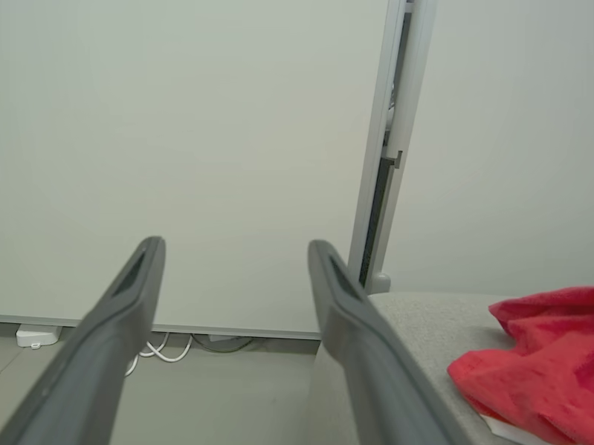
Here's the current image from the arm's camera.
Question: Point [123, 284] and point [210, 400]: how much farther off is the second one?
Answer: 64 centimetres.

Question: Need depth of point [233, 388] from the camera.
Answer: 76 centimetres.

Question: How far does point [589, 13] lie from the point of view of this shot?
Answer: 66 centimetres.

Question: Is point [118, 104] less than 40 centimetres away from where the picture was taken? True or false?
Answer: False.

Question: How far back from the lens is point [471, 67]?
Answer: 67 centimetres.

Question: Depth of point [106, 158] from the viewer?
Answer: 66 centimetres.

